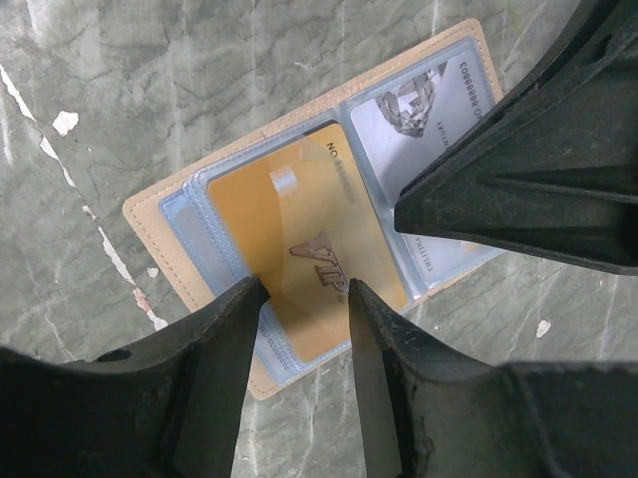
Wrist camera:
depth check: the spot at (388, 243) vs the spot at (83, 44), which is farther
Format: JSON
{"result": "spot at (388, 243)"}
Taking the spot at (401, 437) as the reference, how far behind it is the spot at (523, 277) in depth (m)? Format: JSON
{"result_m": 0.130}
Checking: how far is the spot at (116, 249) from my camera right now (m)? Format: JSON
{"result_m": 0.146}
The spot at (119, 151) closer than the spot at (269, 463)? Format: JSON
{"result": true}
How far are the spot at (119, 151) and the spot at (388, 243) from each other (m)? Format: JSON
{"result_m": 0.113}
Straight-line distance, the spot at (83, 44) to the spot at (269, 463) (m)? Format: JSON
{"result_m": 0.191}
